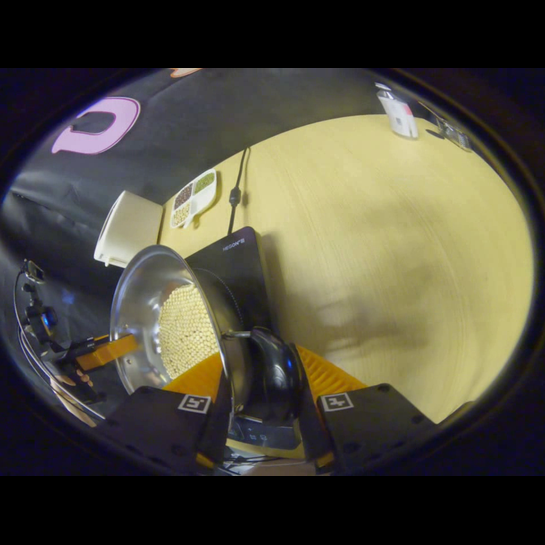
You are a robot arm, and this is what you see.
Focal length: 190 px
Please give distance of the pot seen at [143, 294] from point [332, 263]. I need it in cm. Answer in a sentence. I'd say 25.4 centimetres.
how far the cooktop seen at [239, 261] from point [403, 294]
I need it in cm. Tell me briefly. 17.4 centimetres
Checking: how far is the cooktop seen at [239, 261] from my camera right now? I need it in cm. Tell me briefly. Roughly 18.9 centimetres from the viewpoint.
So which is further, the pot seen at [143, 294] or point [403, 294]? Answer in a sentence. The farther one is the pot seen at [143, 294].
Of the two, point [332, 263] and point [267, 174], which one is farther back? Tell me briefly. Point [267, 174], by depth.
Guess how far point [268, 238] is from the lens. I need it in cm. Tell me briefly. Somewhere near 23.6 centimetres.
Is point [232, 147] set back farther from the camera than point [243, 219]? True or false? True.
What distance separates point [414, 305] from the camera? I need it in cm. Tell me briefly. Around 13.4 centimetres.
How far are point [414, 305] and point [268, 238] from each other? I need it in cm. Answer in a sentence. The distance is about 19.7 centimetres.
